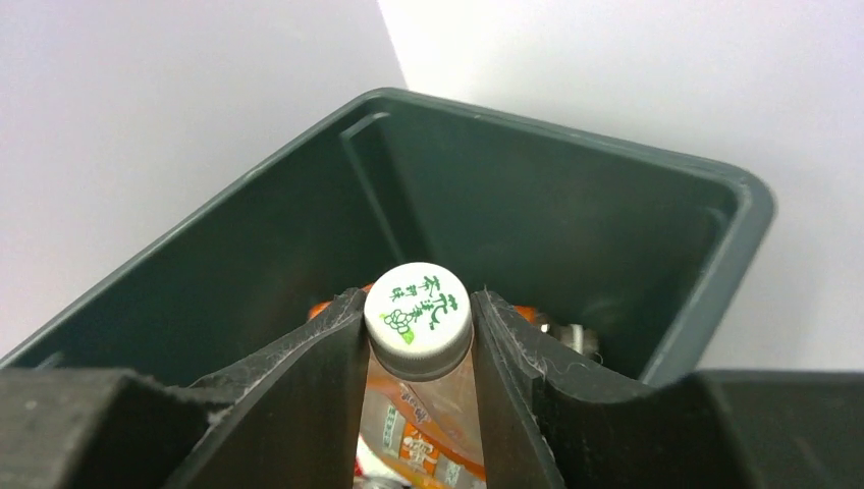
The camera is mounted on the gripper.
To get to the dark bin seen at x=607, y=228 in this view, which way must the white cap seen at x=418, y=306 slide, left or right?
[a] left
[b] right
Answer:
b
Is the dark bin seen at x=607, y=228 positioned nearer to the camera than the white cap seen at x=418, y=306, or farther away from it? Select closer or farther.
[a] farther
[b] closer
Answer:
a
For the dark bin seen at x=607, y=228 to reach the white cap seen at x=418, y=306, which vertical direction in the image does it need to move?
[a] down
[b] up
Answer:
a
